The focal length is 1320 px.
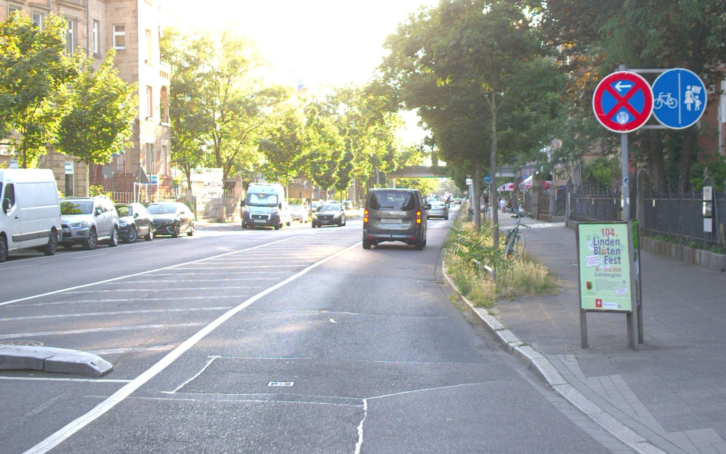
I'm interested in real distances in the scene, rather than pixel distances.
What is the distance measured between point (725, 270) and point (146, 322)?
11.2 m

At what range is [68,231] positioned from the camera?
126 feet

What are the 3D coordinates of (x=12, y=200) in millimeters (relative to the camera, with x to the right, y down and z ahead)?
(-8944, -666, 33761)

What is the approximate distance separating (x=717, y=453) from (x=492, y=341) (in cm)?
763

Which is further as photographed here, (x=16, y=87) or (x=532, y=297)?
(x=16, y=87)

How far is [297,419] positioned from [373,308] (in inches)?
400

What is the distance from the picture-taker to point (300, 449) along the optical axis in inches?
346

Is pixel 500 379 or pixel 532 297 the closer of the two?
pixel 500 379

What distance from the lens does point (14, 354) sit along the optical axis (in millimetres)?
13789

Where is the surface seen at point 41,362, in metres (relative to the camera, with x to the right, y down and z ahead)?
(-2.90, 1.21, 11.92)

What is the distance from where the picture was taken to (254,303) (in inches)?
808

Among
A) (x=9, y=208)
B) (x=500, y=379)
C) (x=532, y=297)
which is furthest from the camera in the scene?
(x=9, y=208)

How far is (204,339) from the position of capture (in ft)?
49.5

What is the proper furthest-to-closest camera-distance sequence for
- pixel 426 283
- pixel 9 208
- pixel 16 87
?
pixel 16 87 > pixel 9 208 > pixel 426 283

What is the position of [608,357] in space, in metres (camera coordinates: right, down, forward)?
(2.47, 1.30, 13.27)

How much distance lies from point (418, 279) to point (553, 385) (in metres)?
16.7

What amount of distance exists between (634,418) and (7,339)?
7.68 m

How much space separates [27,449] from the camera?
856 cm

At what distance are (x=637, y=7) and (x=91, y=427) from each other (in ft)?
65.8

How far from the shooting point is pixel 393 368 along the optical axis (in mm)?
13428

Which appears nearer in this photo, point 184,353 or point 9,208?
point 184,353

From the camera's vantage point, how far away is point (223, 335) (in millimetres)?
15761

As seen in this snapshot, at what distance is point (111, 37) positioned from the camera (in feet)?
259
